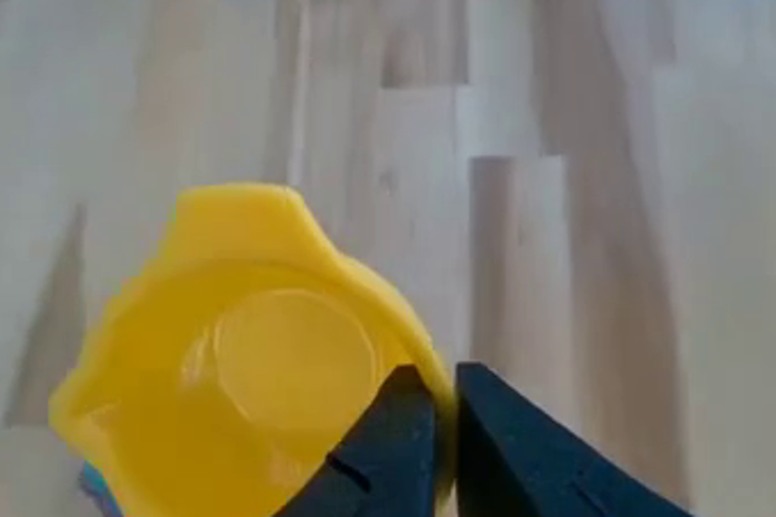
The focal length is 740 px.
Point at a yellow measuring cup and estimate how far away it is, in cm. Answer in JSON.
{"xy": [255, 335], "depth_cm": 11.7}
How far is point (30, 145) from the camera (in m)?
0.390
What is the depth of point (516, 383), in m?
0.319
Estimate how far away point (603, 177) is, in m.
0.345
